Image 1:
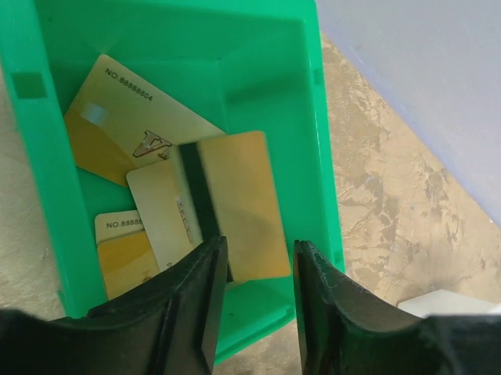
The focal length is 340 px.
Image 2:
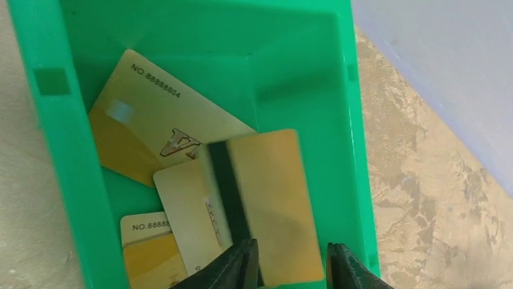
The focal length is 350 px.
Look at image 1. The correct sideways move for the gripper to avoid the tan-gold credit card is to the right.
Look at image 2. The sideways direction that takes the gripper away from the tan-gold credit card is right.
